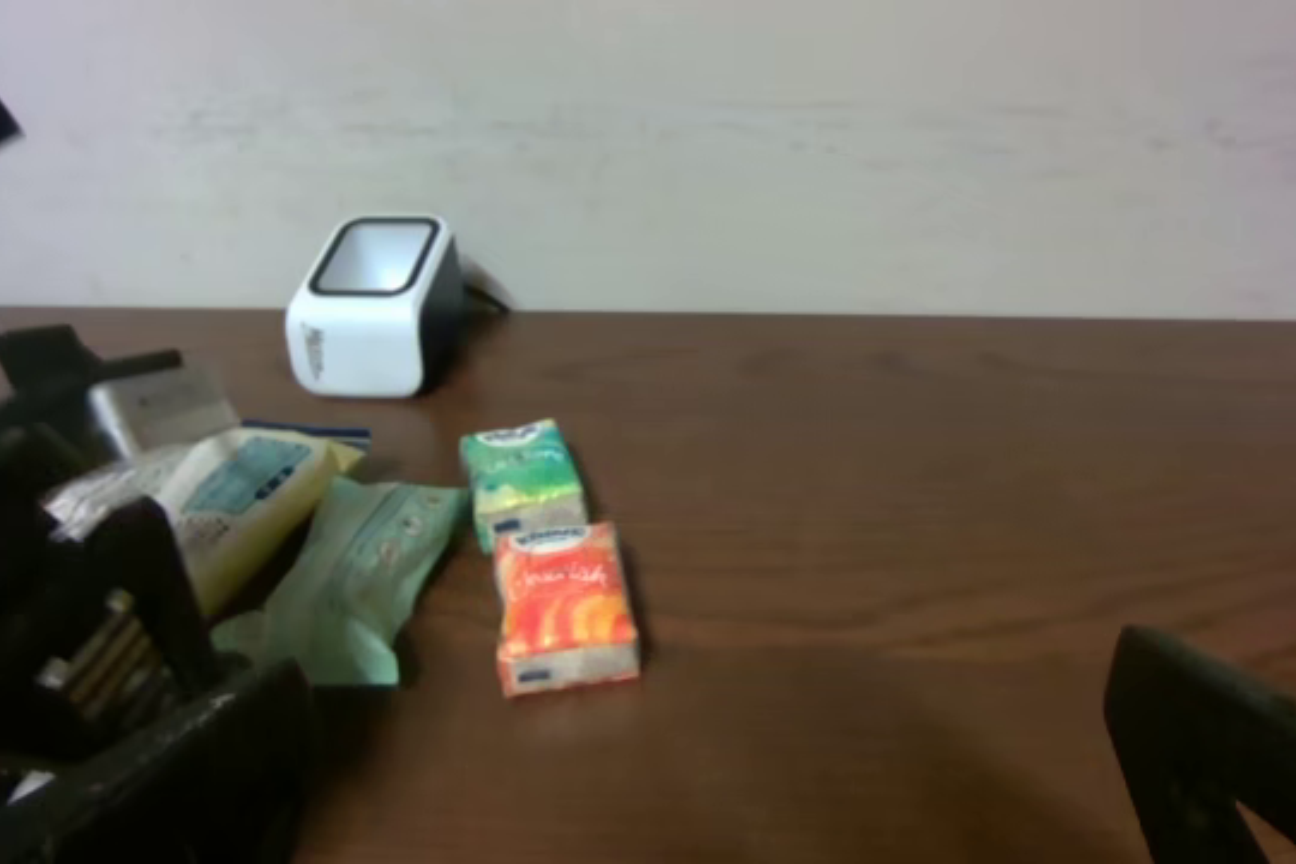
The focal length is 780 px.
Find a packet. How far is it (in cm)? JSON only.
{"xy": [519, 466], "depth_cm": 38.2}
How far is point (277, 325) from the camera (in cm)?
61.1
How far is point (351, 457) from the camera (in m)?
0.404
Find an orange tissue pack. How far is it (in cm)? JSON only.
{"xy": [567, 646], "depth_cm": 28.8}
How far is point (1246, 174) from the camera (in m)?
0.534
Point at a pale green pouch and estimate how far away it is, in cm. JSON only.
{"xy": [332, 615], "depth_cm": 29.2}
